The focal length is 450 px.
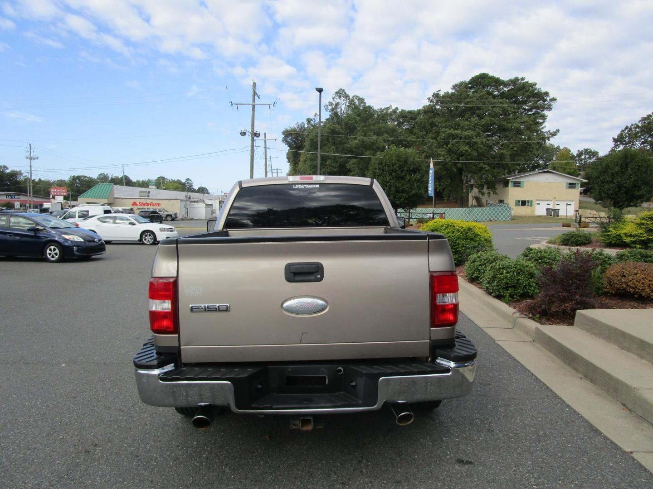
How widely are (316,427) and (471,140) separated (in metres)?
52.4

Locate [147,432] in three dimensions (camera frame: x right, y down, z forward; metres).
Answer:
(-1.33, 1.39, 3.33)

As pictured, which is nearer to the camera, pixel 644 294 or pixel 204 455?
pixel 204 455

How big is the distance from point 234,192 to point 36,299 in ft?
18.7

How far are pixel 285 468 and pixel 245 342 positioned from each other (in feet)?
3.02

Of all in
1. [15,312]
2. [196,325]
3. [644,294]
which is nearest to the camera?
[196,325]

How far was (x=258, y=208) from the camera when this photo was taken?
4.68m

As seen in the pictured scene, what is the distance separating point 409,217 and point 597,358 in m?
32.9

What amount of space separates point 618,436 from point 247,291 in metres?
2.83

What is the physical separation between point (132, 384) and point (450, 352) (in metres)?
3.06

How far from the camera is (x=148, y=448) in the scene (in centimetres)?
311

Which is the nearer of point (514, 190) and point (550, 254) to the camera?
point (550, 254)

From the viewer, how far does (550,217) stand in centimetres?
5225

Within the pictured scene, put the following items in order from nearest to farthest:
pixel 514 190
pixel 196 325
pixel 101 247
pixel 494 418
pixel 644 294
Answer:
pixel 196 325 → pixel 494 418 → pixel 644 294 → pixel 101 247 → pixel 514 190

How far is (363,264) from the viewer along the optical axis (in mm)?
2625

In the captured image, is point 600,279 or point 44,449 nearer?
point 44,449

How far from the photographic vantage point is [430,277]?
2.67 meters

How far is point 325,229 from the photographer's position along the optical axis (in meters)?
4.48

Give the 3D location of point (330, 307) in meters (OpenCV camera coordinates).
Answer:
(0.02, 0.37, 2.62)

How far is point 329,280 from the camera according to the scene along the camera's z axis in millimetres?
2611

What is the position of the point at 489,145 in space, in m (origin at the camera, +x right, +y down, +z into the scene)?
(18.67, -11.38, 51.62)

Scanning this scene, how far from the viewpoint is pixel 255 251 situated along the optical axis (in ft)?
8.59

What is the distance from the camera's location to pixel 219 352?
2650mm
